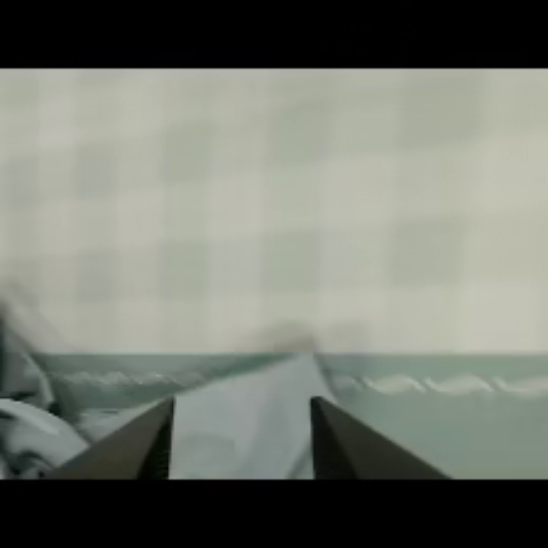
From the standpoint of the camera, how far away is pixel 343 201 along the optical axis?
0.329 m

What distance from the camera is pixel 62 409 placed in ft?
1.529

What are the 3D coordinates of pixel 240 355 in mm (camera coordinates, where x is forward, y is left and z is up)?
(372, -2, -34)

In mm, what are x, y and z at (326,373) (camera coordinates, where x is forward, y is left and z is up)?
(342, -54, -42)

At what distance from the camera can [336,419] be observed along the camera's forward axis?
0.564ft

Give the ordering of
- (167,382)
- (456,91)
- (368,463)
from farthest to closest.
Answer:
1. (167,382)
2. (456,91)
3. (368,463)

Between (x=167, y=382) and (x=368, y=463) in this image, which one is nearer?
(x=368, y=463)

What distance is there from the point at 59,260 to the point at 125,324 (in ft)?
0.269

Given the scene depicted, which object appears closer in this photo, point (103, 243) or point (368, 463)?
point (368, 463)

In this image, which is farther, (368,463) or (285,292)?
(285,292)

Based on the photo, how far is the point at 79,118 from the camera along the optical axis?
422 mm

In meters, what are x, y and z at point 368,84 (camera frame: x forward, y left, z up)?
(0.312, -0.072, 0.122)

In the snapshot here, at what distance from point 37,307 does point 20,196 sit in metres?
0.093

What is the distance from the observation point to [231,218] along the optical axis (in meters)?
0.368

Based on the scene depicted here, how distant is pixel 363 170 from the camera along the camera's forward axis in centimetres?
32.1

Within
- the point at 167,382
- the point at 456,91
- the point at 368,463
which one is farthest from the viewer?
the point at 167,382

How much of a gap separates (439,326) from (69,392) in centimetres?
29.8

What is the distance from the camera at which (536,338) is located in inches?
11.17

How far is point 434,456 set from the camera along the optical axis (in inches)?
12.36

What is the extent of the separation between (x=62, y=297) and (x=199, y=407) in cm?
15.2

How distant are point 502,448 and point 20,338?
375 millimetres

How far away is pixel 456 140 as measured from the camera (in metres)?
0.294

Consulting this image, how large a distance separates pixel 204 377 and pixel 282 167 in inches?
5.96
